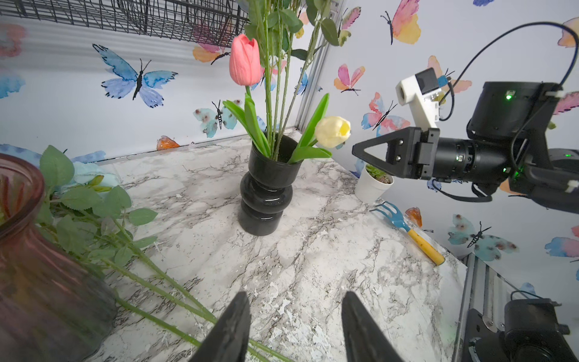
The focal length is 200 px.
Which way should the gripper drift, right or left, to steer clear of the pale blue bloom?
Right
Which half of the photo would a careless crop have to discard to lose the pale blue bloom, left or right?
Left
